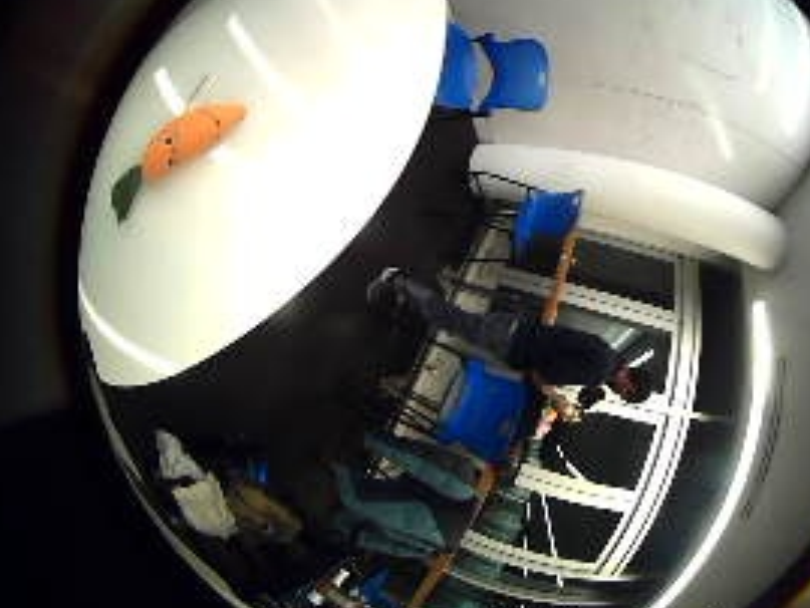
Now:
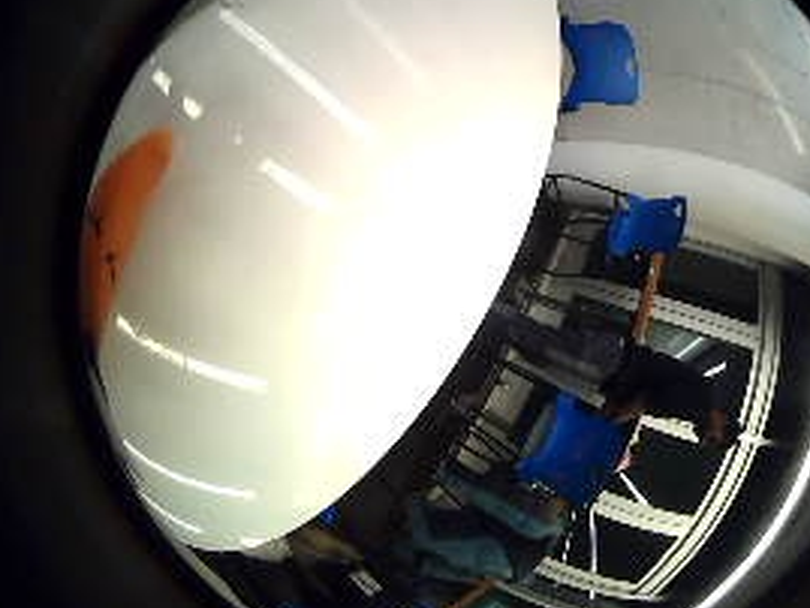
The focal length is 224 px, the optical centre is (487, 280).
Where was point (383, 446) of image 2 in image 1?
[285, 295]
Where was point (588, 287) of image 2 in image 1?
[513, 278]
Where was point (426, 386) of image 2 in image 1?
[315, 261]
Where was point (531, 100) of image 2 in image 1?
[399, 108]
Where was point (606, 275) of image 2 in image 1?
[529, 267]
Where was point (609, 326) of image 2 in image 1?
[527, 311]
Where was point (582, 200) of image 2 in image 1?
[502, 196]
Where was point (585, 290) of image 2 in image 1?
[510, 280]
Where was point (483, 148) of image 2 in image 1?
[358, 136]
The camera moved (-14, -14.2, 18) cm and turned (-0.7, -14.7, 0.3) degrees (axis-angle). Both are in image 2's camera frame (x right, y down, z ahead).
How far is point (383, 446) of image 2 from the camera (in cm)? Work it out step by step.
Match in image 1: (285, 295)
Lens distortion: too large to triangulate
Depth ~ 17.6 cm
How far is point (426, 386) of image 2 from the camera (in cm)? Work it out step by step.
Match in image 1: (315, 261)
Lens distortion: too large to triangulate
Depth ~ 20.7 cm
